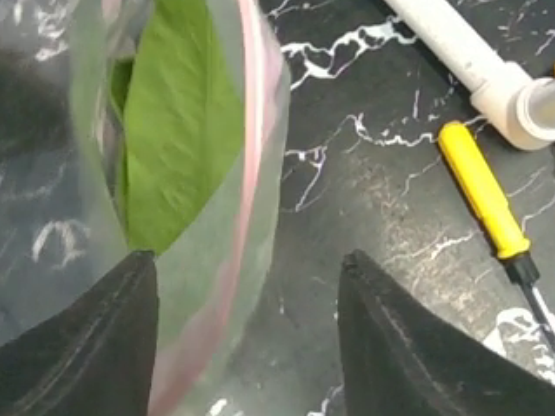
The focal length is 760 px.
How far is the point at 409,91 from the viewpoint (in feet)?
1.481

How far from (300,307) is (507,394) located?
365 mm

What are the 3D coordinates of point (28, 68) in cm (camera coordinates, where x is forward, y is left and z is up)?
(16.0, 5.4, 3.0)

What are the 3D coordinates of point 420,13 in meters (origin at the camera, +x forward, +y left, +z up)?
(0.433, -0.082, 0.113)

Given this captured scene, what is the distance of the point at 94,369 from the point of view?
89 mm

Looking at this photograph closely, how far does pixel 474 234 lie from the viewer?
1.458ft

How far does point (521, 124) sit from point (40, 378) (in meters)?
0.363

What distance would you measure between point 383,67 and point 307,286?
0.455 ft

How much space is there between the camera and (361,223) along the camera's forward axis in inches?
17.56

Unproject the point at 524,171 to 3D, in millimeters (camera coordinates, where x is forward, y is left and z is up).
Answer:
(446, -145, 22)

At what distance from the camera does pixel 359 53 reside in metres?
0.454

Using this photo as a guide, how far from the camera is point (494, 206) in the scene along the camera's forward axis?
43.0 centimetres

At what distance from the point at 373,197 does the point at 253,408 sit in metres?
0.140

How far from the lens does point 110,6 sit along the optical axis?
0.553 feet

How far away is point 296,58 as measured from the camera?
0.455 meters

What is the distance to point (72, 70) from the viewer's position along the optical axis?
6.58 inches

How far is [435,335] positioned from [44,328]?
5.2 centimetres

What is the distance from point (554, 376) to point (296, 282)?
0.155m
